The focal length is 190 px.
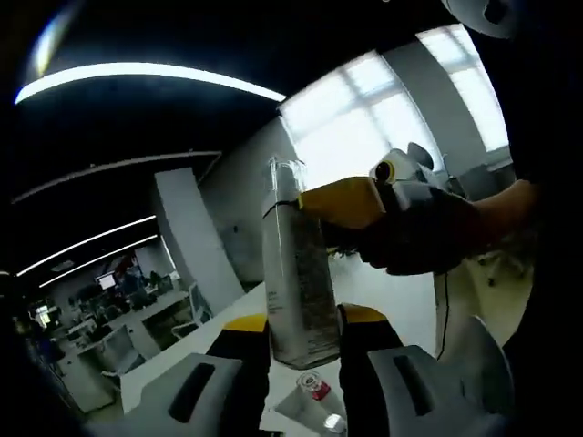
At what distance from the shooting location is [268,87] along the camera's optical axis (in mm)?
1865

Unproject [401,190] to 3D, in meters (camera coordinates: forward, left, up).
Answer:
(0.095, -0.059, 0.015)

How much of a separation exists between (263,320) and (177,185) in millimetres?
3252

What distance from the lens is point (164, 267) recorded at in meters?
4.907

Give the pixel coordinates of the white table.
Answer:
(401, 300)

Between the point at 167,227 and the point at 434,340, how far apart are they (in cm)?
324.5

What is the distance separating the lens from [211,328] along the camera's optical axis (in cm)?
88.3

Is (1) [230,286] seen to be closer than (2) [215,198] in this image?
Yes

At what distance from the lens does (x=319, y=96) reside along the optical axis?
2.236 meters

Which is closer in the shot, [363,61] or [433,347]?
[433,347]

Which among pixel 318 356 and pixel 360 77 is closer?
pixel 318 356

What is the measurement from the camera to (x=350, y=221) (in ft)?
0.286

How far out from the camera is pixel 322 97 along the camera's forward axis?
222.5cm

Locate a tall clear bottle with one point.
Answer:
(296, 273)

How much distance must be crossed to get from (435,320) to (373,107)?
2.330 meters

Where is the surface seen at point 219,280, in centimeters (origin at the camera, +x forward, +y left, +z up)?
(282.6, 121.4, -101.2)

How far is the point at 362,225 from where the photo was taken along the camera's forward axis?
88mm

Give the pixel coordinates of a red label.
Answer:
(322, 391)

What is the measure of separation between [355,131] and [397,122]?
21.86 inches

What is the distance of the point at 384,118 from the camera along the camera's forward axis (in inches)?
75.24
